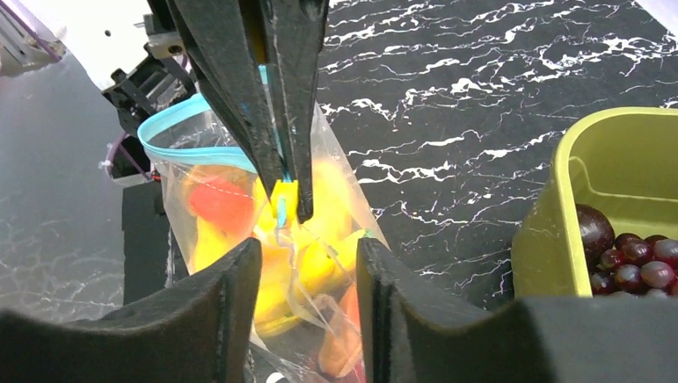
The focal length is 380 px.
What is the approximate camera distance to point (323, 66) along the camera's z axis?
0.59 meters

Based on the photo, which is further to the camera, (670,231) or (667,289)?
(670,231)

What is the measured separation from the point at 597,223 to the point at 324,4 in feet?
1.10

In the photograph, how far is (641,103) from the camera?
0.53 meters

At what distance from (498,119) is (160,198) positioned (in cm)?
45.6

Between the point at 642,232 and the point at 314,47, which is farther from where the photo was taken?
the point at 642,232

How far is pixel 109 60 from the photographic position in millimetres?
364

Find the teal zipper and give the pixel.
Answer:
(209,156)

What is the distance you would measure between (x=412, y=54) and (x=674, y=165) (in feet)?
1.20

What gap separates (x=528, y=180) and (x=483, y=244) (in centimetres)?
10.9

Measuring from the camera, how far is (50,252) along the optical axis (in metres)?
0.44

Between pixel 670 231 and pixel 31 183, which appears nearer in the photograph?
pixel 670 231

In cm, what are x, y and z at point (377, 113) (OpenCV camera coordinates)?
(5.4, -10.8, 53.6)

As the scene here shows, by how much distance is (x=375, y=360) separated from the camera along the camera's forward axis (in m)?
0.11

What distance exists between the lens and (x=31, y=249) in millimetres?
447

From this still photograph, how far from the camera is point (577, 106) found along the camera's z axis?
52.9cm

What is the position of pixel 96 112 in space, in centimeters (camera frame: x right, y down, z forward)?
(-36.7, -11.9, 56.4)

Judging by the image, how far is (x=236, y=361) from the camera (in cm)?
11.1
